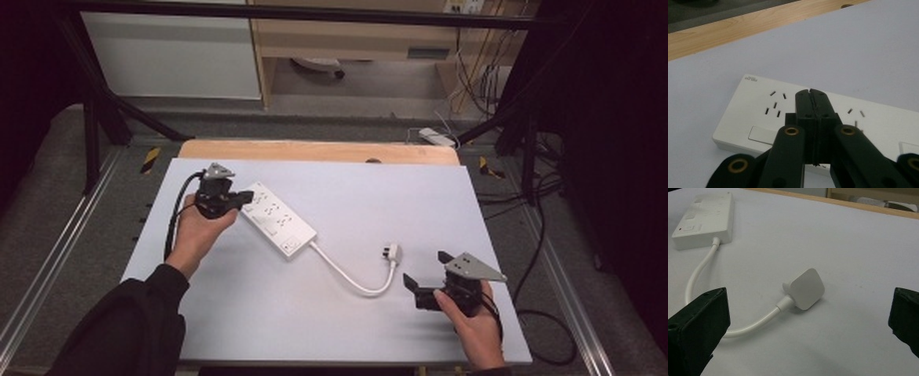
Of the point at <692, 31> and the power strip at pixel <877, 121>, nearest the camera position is the power strip at pixel <877, 121>.
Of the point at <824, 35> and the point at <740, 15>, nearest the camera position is the point at <824, 35>.
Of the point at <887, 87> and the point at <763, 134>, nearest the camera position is the point at <763, 134>.
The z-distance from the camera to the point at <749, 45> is 27.2cm.
